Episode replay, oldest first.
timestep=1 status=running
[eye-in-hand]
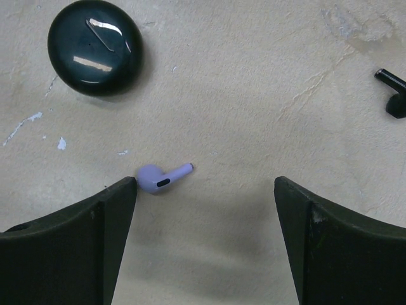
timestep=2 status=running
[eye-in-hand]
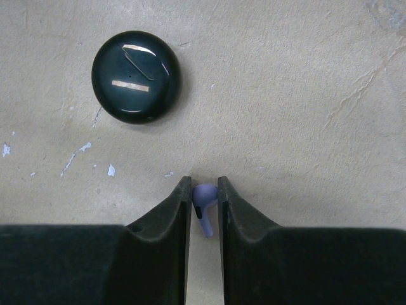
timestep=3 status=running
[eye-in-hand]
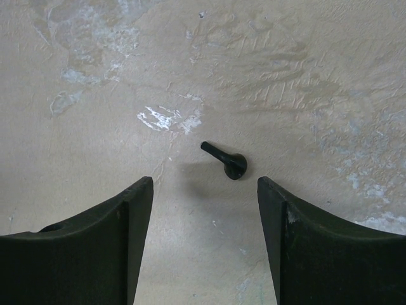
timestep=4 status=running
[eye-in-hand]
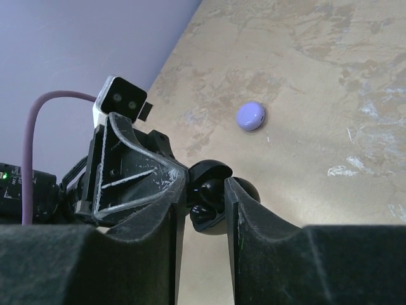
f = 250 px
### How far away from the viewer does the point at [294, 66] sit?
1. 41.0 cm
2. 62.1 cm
1.

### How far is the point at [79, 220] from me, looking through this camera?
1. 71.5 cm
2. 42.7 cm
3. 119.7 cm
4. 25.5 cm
4.

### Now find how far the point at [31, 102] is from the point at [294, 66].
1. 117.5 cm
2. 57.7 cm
2.

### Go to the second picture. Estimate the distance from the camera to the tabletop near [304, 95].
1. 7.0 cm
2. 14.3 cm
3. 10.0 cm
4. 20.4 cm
2.

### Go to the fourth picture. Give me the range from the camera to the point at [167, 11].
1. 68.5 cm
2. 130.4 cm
1.

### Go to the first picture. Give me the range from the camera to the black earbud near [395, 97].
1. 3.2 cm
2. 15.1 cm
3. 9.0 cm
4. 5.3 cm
2.

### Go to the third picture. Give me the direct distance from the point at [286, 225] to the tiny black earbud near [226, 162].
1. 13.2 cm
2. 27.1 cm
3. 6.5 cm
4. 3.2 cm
3.

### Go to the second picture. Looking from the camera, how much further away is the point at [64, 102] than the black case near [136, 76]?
2.6 cm

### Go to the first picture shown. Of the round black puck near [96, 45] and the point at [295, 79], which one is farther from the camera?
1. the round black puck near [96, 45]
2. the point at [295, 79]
2.

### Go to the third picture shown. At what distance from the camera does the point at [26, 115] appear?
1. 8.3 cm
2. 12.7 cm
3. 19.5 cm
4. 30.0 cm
3.

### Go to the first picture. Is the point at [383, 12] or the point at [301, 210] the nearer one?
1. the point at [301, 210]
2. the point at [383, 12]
1.

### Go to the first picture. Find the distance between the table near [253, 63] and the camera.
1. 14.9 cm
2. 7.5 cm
1.

